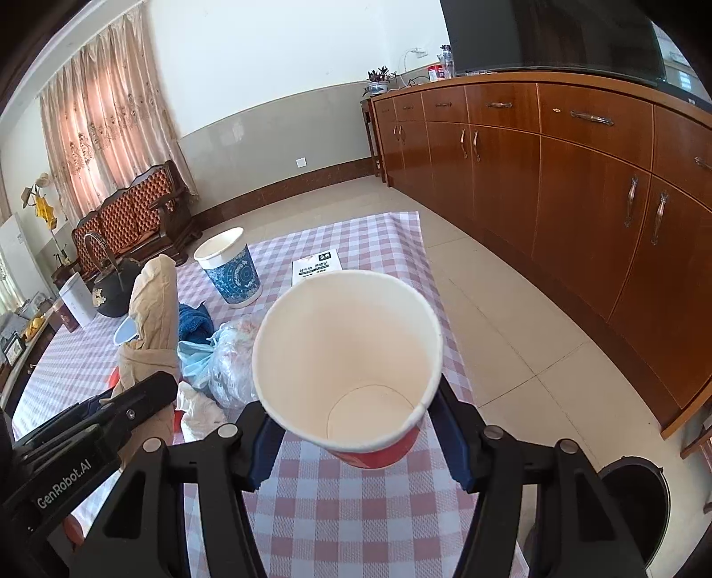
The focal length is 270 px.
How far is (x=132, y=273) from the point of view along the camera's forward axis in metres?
0.402

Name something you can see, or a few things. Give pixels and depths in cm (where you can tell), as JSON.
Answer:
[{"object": "dark round bin", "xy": [637, 503]}, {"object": "red paper cup", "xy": [347, 356]}, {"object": "long wooden cabinet", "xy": [579, 200], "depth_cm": 53.2}]

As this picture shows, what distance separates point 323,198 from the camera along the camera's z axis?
2.163 m

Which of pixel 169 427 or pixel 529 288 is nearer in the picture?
pixel 169 427

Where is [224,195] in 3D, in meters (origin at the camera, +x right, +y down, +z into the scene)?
(-1.281, -1.052, 2.226)

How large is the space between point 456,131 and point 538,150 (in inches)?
18.38

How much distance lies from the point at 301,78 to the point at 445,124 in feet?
5.509

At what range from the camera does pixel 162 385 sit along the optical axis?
112 mm

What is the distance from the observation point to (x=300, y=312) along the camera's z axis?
0.107 metres

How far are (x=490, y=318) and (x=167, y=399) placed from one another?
875 millimetres

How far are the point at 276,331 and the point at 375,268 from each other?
0.231 metres

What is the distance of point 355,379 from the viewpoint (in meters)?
0.140

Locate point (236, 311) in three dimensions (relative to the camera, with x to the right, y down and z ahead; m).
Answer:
(-0.152, 0.006, 0.318)

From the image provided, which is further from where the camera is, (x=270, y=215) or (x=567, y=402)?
(x=270, y=215)

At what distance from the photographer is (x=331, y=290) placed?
0.107 metres

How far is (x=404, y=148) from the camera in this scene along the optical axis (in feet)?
4.951

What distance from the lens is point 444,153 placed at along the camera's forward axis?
1121 mm

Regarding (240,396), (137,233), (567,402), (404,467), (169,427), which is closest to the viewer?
(169,427)
